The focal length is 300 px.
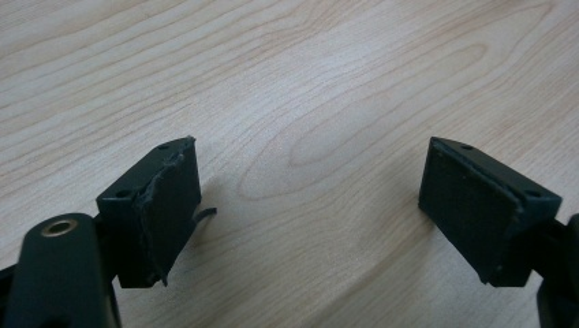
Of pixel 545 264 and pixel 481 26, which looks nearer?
pixel 545 264

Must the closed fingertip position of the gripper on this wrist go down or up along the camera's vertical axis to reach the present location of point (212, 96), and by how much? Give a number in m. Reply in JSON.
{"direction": "up", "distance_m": 0.034}

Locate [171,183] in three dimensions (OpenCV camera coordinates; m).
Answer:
(-0.028, 0.005, 0.072)

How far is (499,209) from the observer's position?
0.198 feet

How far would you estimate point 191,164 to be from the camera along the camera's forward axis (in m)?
0.08

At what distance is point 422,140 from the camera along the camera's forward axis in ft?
0.36

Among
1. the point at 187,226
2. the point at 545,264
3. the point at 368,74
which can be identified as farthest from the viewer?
the point at 368,74

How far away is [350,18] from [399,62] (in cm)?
3.3

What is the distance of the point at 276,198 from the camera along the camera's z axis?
101 mm

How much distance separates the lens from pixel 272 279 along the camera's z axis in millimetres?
91

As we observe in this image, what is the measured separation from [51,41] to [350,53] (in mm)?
133

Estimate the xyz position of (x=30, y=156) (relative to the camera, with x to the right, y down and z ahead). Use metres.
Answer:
(-0.094, -0.003, 0.107)

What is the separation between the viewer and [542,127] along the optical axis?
114mm

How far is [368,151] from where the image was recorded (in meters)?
0.11

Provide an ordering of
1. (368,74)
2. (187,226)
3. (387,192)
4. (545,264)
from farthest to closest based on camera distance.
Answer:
(368,74) → (387,192) → (187,226) → (545,264)

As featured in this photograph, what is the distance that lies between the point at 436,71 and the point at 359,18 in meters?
0.04

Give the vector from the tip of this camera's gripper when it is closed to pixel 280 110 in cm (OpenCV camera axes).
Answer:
(-1.4, -2.8, 0.4)

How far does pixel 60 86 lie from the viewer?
12.1 cm

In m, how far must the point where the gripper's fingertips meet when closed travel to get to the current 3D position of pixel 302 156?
0.01

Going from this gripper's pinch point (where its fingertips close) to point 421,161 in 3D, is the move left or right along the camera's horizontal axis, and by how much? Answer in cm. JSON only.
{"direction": "right", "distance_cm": 3.8}

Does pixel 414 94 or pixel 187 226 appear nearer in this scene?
pixel 187 226

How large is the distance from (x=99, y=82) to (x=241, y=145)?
6.8 centimetres

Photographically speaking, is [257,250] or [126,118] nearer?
[257,250]

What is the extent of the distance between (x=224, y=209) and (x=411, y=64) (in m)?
0.10

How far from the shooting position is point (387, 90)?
121 mm

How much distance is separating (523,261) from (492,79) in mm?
92

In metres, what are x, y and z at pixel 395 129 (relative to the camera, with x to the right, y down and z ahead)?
(0.041, -0.013, 0.113)
